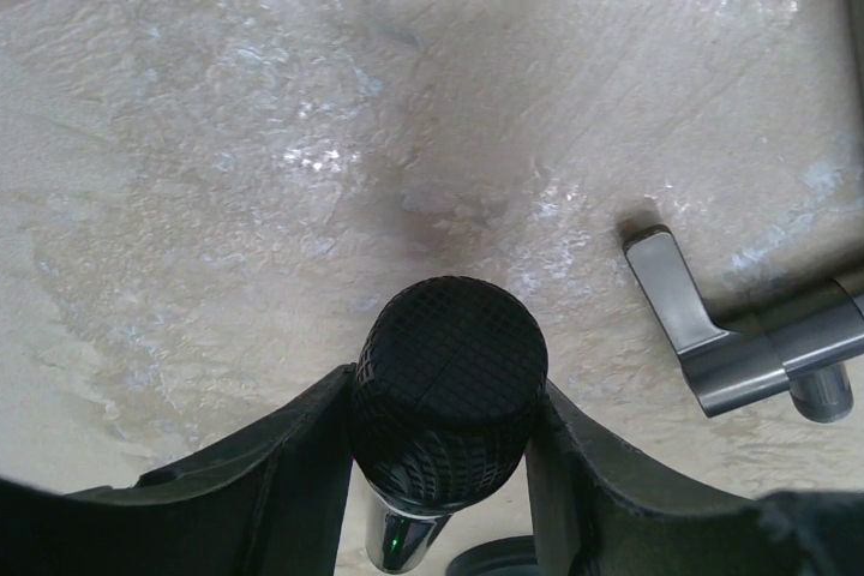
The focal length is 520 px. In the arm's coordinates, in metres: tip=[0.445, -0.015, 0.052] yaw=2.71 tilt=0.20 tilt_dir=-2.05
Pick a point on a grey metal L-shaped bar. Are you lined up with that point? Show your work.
Grey metal L-shaped bar: at (781, 342)
Going straight down, the gripper lands at: (442, 377)
Gap right in the image ~ 0.107 m
Gap up in the image ~ -0.001 m
Image right, in the arm's axes = (cos(yaw), sin(yaw)) = (cos(2.71), sin(2.71)) = (-0.908, 0.418)
Image up, in the arm's axes = (-sin(yaw), cos(yaw)) = (-0.418, -0.908)
Move = gap right * image right + gap up * image up = 0.107 * (-0.908, 0.418) + (-0.001) * (-0.418, -0.908) = (-0.097, 0.046) m
Target = tip + move = (0.445, -0.015) + (-0.097, 0.046) = (0.348, 0.031) m
Length of the move = sqrt((-0.097)**2 + 0.046**2) = 0.107 m
Lined up (within 0.02 m)? 0.107 >= 0.02, so no
